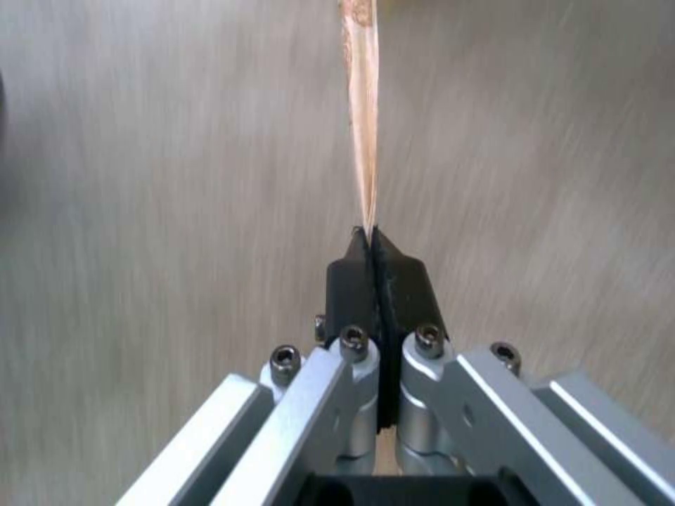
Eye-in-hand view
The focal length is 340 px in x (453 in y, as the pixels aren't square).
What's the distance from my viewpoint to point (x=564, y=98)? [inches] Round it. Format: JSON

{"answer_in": 13}

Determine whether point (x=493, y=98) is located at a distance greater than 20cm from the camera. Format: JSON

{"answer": true}

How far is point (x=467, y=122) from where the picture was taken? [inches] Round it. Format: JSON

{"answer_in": 13}

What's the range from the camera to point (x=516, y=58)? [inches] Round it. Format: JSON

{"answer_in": 14}

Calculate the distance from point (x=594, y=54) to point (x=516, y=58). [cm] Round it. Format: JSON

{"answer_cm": 8}

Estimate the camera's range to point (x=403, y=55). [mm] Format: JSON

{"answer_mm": 353}

